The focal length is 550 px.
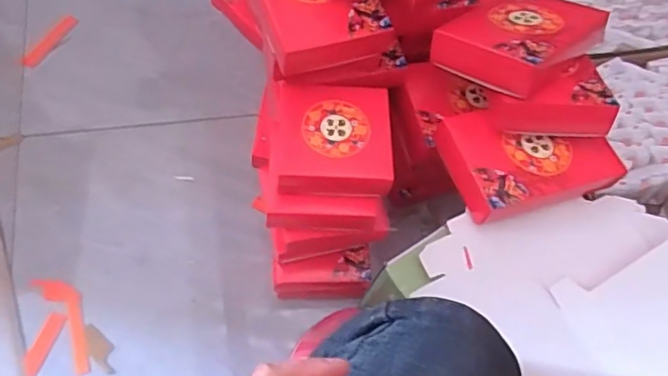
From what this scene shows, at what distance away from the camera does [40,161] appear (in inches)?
33.25

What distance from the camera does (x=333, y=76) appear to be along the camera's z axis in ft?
2.208

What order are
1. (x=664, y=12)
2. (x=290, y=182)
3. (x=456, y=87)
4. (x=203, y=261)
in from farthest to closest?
1. (x=664, y=12)
2. (x=203, y=261)
3. (x=456, y=87)
4. (x=290, y=182)

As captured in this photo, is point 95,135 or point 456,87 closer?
point 456,87

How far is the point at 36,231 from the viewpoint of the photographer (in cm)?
79.7

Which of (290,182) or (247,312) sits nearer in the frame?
(290,182)

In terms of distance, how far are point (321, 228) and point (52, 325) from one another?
0.400m

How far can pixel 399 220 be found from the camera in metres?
0.871

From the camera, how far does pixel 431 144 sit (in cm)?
69.7

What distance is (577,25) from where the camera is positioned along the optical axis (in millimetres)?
640

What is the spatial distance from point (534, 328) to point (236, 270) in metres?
0.420

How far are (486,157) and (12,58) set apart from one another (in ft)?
2.649

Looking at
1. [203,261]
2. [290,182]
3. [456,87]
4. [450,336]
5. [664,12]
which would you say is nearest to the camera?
[450,336]

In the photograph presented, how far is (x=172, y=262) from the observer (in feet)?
2.649

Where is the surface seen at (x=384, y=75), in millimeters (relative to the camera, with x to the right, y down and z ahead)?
(64, -142, 692)

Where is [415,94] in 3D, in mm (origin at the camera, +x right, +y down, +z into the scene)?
(108, -124, 728)

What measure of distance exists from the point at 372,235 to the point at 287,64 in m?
0.236

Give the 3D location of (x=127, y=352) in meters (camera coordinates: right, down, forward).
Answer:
(-0.282, 0.225, 0.748)

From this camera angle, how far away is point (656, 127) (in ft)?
2.932

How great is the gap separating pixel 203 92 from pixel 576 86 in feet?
1.934

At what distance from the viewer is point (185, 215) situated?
83.3cm

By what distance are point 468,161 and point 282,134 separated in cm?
22.2
